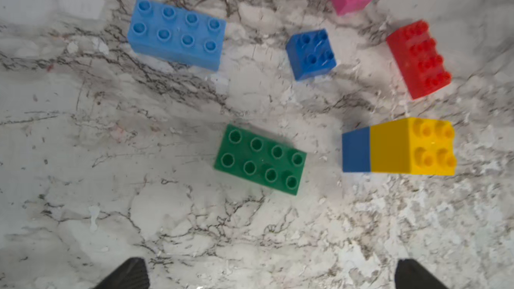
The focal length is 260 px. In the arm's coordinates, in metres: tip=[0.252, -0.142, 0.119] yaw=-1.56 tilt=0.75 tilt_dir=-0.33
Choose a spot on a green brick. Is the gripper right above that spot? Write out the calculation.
Green brick: pixel (253, 158)
Where the gripper would land: (227, 228)
Gap right in the image ≈ 0.015 m
Gap up in the image ≈ 0.047 m
Image right, in the arm's axes = (cos(yaw), sin(yaw)) = (cos(-1.56), sin(-1.56)) = (0.011, -1.000)
Image up, in the arm's axes = (-sin(yaw), cos(yaw)) = (1.000, 0.011)
Move = gap right · image right + gap up · image up = 0.015 · (0.011, -1.000) + 0.047 · (1.000, 0.011) = (0.047, -0.014) m
New position = tip + move = (0.252, -0.142) + (0.047, -0.014) = (0.299, -0.156) m
Distance to move = √(0.047² + (-0.014)²) = 0.049 m
Lined up (within 0.02 m)? 0.049 ≥ 0.02, so no
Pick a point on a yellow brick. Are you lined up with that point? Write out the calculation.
Yellow brick: pixel (411, 145)
Where the gripper would land: (227, 228)
Gap right in the image ≈ 0.096 m
Gap up in the image ≈ 0.050 m
Image right, in the arm's axes = (cos(yaw), sin(yaw)) = (cos(-1.56), sin(-1.56)) = (0.011, -1.000)
Image up, in the arm's axes = (-sin(yaw), cos(yaw)) = (1.000, 0.011)
Move = gap right · image right + gap up · image up = 0.096 · (0.011, -1.000) + 0.050 · (1.000, 0.011) = (0.051, -0.095) m
New position = tip + move = (0.252, -0.142) + (0.051, -0.095) = (0.303, -0.237) m
Distance to move = √(0.051² + (-0.095)²) = 0.108 m
Lined up (within 0.02 m)? 0.108 ≥ 0.02, so no
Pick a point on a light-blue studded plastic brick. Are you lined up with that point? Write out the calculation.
Light-blue studded plastic brick: pixel (171, 33)
Where the gripper would land: (227, 228)
Gap right in the image ≈ -0.048 m
Gap up in the image ≈ 0.130 m
Image right, in the arm's axes = (cos(yaw), sin(yaw)) = (cos(-1.56), sin(-1.56)) = (0.011, -1.000)
Image up, in the arm's axes = (-sin(yaw), cos(yaw)) = (1.000, 0.011)
Move = gap right · image right + gap up · image up = -0.048 · (0.011, -1.000) + 0.130 · (1.000, 0.011) = (0.129, 0.049) m
New position = tip + move = (0.252, -0.142) + (0.129, 0.049) = (0.381, -0.093) m
Distance to move = √(0.129² + 0.049²) = 0.138 m
Lined up (within 0.02 m)? 0.138 ≥ 0.02, so no
